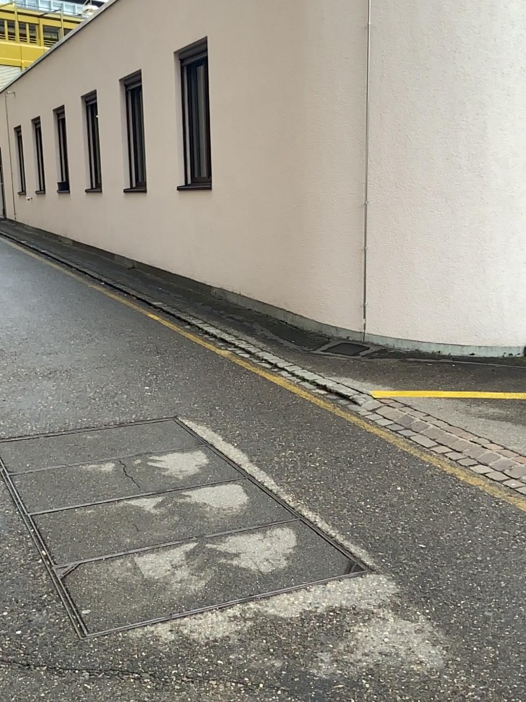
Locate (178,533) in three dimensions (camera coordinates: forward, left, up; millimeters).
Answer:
(3545, 377, -808)

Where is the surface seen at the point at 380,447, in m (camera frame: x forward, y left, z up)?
(4.75, -0.69, -0.57)

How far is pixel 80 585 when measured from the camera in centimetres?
307

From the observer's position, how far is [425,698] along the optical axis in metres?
2.47

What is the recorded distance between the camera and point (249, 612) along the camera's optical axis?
9.61ft

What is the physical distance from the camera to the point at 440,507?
3881 millimetres

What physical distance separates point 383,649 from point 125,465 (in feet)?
6.60

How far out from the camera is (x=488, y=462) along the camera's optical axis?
4.49 metres

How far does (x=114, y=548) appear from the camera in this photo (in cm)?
339

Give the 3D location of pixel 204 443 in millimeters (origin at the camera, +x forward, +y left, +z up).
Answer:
(4735, 349, -550)

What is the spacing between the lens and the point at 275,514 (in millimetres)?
3779

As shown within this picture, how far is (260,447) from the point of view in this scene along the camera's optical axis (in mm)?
4703

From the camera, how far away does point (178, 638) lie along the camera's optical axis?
275 cm
